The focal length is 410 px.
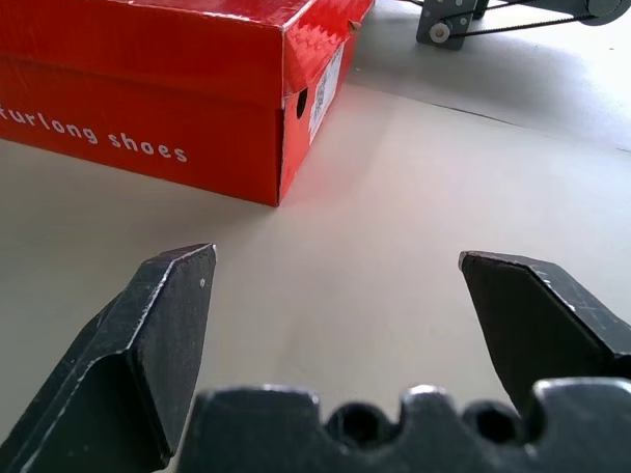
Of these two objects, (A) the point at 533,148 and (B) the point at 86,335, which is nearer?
(B) the point at 86,335

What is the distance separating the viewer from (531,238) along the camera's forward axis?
186mm

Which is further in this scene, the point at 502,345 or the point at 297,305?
the point at 297,305

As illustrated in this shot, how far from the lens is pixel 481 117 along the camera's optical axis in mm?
261

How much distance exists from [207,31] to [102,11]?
1.60 inches

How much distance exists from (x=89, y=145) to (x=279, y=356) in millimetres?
146

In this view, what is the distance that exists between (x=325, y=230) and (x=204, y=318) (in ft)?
0.32

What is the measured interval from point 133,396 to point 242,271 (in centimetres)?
10.3

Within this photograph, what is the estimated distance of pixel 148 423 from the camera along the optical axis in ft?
0.21

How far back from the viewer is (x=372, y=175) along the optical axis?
0.693 ft

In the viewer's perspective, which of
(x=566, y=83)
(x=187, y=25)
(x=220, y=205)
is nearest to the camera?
(x=187, y=25)

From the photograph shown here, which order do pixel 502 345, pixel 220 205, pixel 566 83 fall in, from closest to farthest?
pixel 502 345
pixel 220 205
pixel 566 83

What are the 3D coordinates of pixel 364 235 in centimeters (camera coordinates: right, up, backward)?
(2.2, 0.0, -18.1)

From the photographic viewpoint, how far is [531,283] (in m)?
0.07

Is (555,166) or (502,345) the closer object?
(502,345)

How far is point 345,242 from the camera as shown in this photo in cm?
17.8

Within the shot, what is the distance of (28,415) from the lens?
0.171ft

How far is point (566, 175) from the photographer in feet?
0.73

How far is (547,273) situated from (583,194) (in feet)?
0.56

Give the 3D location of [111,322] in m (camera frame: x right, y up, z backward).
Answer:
(-0.031, -0.013, -0.062)

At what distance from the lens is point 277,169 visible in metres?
0.18

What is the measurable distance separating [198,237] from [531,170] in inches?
7.06

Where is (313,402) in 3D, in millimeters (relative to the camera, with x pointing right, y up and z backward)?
(0, -23, -55)
